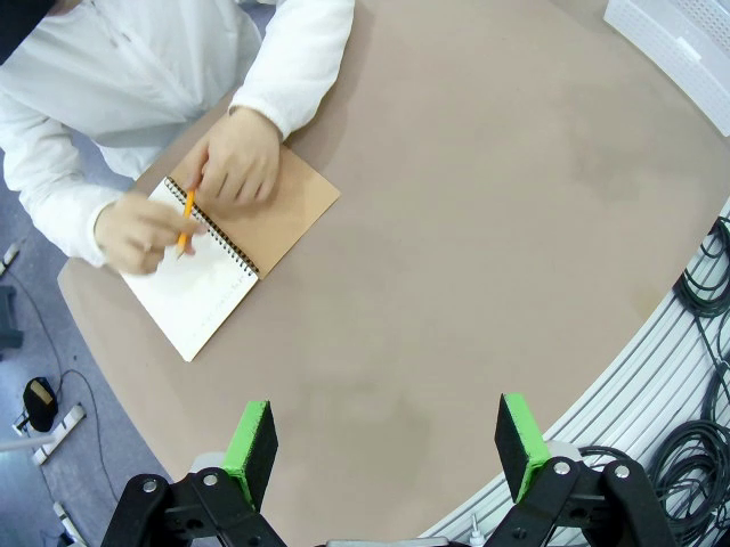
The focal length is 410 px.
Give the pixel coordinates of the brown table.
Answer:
(456,228)

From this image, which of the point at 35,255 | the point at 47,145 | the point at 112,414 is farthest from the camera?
the point at 35,255

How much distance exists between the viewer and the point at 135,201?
397mm

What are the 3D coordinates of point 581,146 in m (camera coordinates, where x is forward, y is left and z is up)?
(0.453, -0.272, 0.168)

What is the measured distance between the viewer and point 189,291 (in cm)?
48.1

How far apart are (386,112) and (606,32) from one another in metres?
0.38

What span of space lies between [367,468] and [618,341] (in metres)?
0.33

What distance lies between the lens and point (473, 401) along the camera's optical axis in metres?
0.43

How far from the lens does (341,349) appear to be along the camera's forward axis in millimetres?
456

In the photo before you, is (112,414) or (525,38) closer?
(525,38)

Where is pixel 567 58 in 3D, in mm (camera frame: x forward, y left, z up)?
(470, -283, 308)

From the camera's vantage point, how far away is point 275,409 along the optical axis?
17.95 inches

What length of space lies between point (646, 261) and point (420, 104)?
13.55 inches

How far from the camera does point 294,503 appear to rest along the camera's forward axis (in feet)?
1.44

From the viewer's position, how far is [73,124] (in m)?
0.45

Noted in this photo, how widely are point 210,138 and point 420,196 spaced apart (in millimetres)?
247

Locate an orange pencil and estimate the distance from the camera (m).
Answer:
[191, 198], 0.438 m

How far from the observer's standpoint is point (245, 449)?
10.9 cm

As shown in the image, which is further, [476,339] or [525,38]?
[525,38]
